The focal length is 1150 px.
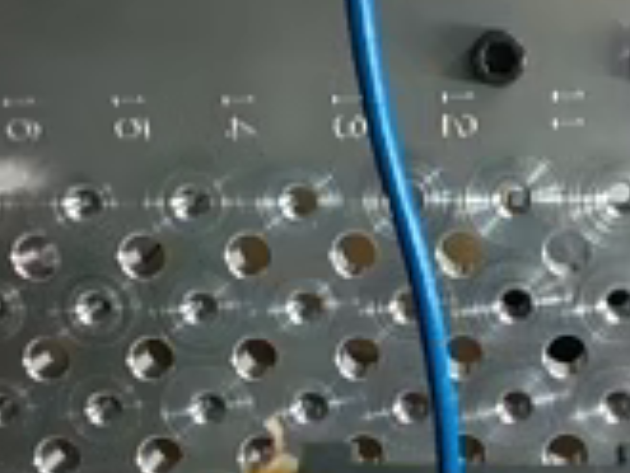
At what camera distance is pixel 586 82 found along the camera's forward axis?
8.09 inches

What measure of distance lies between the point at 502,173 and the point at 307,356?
0.168 feet

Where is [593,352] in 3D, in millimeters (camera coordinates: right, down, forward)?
(53, 22, 213)

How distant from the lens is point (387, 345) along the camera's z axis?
0.219 meters

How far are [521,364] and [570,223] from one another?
29 mm

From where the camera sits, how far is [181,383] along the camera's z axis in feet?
0.744

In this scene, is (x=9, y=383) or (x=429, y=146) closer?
(x=429, y=146)

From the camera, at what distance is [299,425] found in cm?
22.5

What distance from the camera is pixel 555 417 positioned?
0.216m

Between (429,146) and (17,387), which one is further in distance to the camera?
(17,387)

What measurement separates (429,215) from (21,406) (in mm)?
89

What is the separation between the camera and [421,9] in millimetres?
208

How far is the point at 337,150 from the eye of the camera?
21.5 centimetres

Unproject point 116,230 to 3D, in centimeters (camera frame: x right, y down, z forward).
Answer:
(-3.7, -0.1, 22.4)

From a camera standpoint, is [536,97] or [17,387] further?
[17,387]

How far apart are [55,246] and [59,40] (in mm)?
38

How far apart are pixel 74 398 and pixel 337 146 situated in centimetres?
7.2

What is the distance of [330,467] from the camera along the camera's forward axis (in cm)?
12.6

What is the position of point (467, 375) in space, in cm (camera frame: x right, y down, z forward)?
(2.9, 2.7, 21.8)

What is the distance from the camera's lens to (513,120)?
8.22 inches

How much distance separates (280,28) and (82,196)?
0.160 feet
